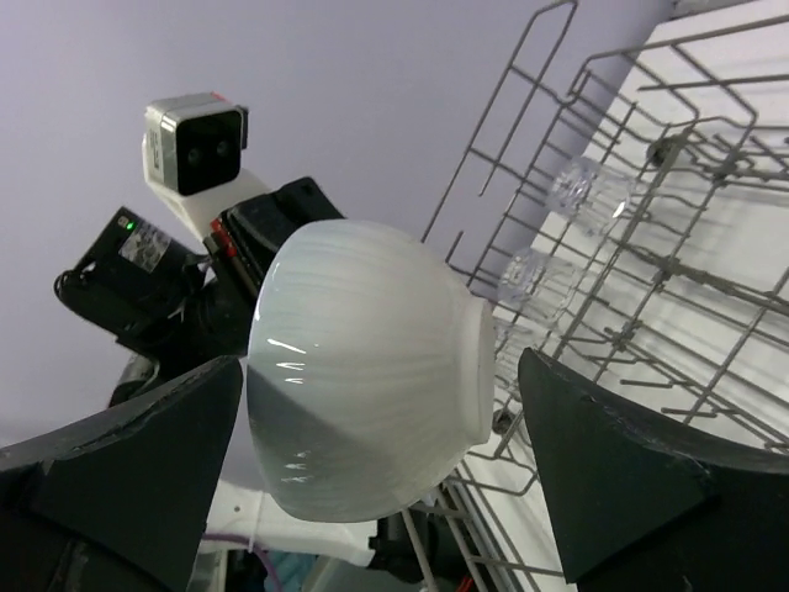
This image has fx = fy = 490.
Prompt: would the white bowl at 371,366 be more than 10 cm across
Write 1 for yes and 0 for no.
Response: 0

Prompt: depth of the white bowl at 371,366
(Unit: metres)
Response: About 0.148 m from the camera.

